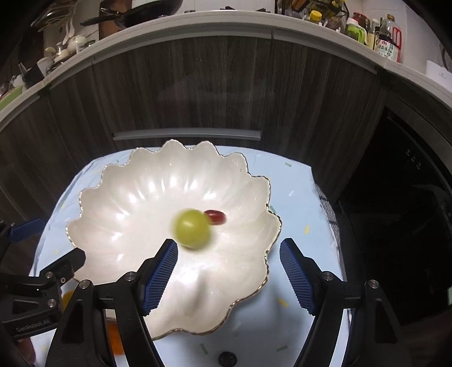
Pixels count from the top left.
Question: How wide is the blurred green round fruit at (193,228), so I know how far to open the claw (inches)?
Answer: 1.8 inches

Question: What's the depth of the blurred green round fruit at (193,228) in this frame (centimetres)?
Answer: 19.7 centimetres

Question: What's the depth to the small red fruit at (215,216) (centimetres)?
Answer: 24.0 centimetres

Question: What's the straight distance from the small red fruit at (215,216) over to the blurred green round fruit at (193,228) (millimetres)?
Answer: 50 millimetres

